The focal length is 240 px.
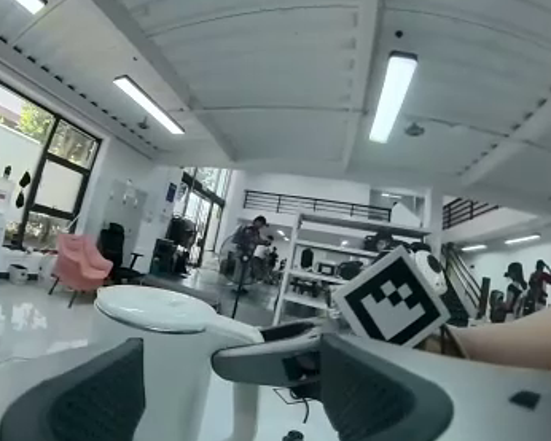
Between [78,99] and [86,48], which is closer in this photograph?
[86,48]

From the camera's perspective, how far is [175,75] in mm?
2266

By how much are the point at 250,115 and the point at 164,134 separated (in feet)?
5.892

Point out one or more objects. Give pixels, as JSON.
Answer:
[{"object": "kettle", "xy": [164, 398]}]

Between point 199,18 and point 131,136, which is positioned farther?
point 131,136

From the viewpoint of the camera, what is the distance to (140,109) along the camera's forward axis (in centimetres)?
298.6

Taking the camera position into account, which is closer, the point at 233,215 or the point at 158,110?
the point at 158,110

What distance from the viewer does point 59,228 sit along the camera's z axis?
2886 mm

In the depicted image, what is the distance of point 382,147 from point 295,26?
208.4cm

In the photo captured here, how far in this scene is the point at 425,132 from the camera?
8.552 ft

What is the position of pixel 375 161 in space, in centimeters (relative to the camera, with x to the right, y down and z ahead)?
(153.8, -90.0, 359.9)

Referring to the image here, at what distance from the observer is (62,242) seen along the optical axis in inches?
89.65

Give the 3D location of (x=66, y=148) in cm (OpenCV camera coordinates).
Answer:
(-317.8, -115.3, 280.2)

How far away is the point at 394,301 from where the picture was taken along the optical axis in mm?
165

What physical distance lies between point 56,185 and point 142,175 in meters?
1.651

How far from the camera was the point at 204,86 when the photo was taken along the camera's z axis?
8.073ft

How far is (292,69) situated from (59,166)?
3.532 m

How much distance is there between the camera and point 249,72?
2194mm
